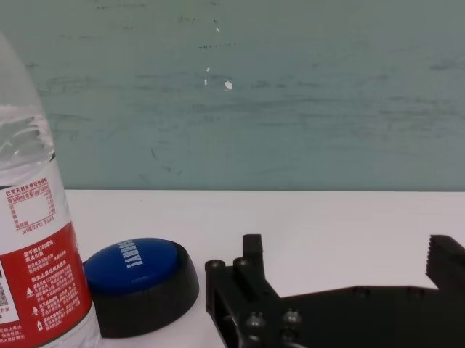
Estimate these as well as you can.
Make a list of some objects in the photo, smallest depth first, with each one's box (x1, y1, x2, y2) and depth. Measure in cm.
1. clear plastic water bottle: [0, 33, 100, 348]; 21.9 cm
2. blue push button: [84, 239, 178, 295]; 29.0 cm

